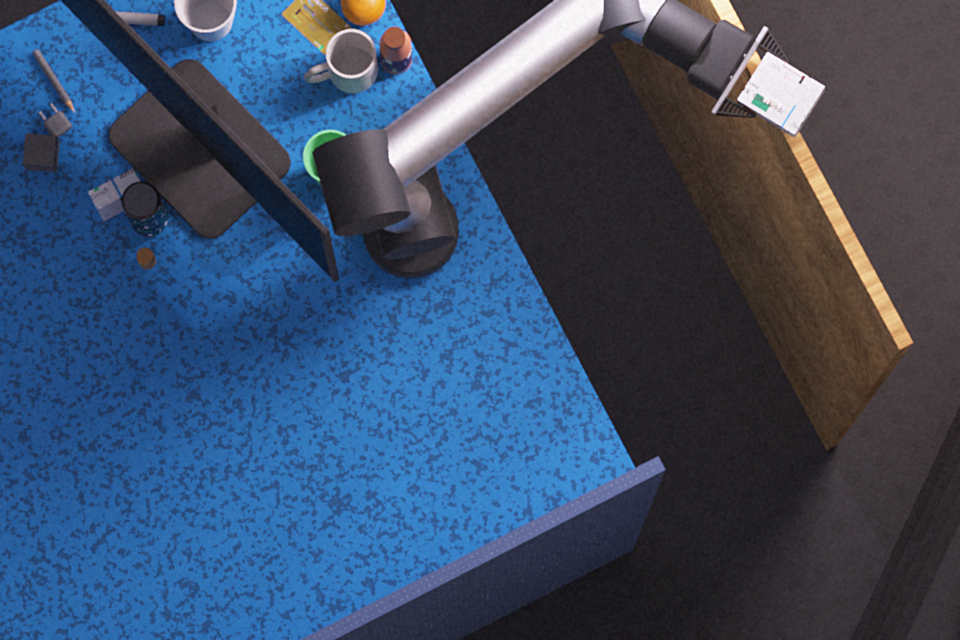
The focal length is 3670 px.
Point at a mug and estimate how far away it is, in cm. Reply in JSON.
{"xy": [348, 62], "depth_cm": 513.1}
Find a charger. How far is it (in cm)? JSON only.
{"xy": [56, 123], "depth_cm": 510.6}
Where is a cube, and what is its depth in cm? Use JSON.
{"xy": [41, 152], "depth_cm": 506.9}
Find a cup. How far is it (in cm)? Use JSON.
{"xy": [207, 17], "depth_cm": 514.1}
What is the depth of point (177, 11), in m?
5.04
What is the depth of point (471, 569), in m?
4.77
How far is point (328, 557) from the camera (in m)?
5.02
